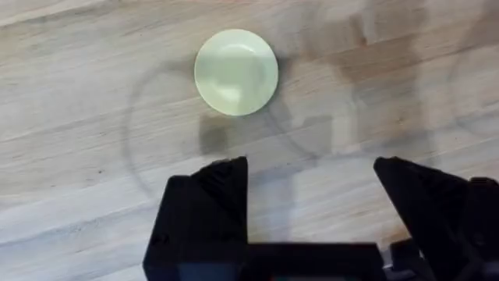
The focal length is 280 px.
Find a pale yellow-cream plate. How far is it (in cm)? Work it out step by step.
Location: (235, 72)
Endpoints: (236, 29), (236, 115)
Span in pixels = 115 − 29 = 86 px
Physical span ≈ 11.6 cm
Distance = focal length × physical span / span in pixels = 280 × 11.6 / 86 = 37.8 cm
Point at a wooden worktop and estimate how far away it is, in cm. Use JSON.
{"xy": [71, 126], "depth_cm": 38.9}
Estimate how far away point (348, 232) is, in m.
0.456
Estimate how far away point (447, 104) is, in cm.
43.3
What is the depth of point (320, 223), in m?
0.449
